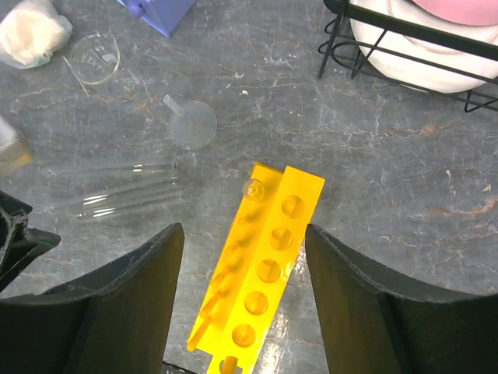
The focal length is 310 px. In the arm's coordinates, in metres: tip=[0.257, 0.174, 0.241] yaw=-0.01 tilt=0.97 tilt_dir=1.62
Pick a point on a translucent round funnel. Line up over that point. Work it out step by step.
Translucent round funnel: pixel (194, 122)
Going straight down, the gripper lands at: (262, 223)
Gap right in the image ≈ -0.085 m
Gap up in the image ≈ 0.129 m
Image right, in the arm's axes = (cos(yaw), sin(yaw)) = (cos(-0.01), sin(-0.01)) = (1.000, -0.010)
Image up, in the arm's axes = (-sin(yaw), cos(yaw)) = (0.010, 1.000)
Move = gap right × image right + gap up × image up = -0.085 × (1.000, -0.010) + 0.129 × (0.010, 1.000) = (-0.084, 0.130) m
New position = tip + move = (0.257, 0.174) + (-0.084, 0.130) = (0.173, 0.304) m
Length of the move = √((-0.084)² + 0.130²) = 0.155 m
Already lined up (within 0.02 m)? 0.155 ≥ 0.02, so no
